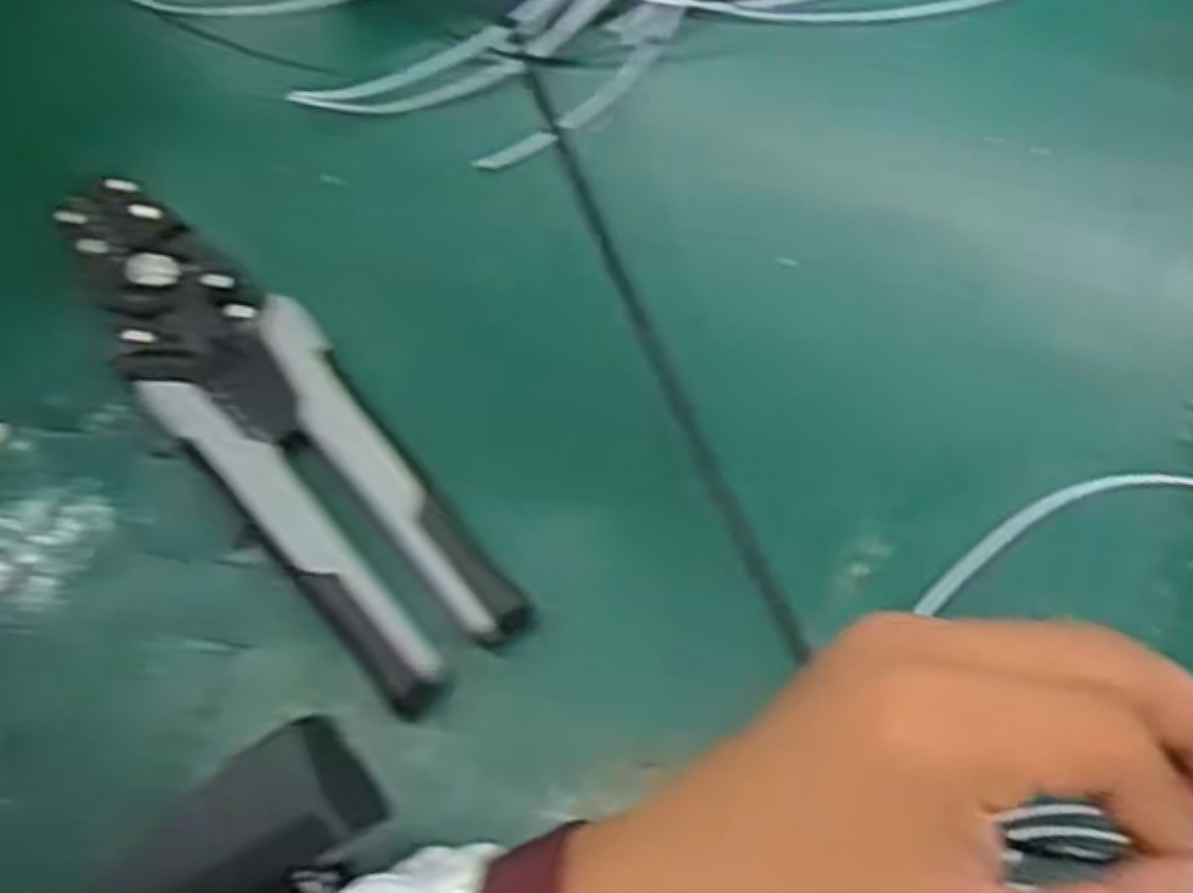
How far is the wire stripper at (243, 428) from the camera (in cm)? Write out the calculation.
Edge pixels: (103, 176), (491, 647)
True size ≈ 18.1 cm
Size in pixels = sqrt((491 - 103)^2 + (647 - 176)^2) = 610 px
Focal length ≈ 1420 px
Distance = focal length * true size / size in pixels = 1420 * 18.1 / 610 = 42.1 cm
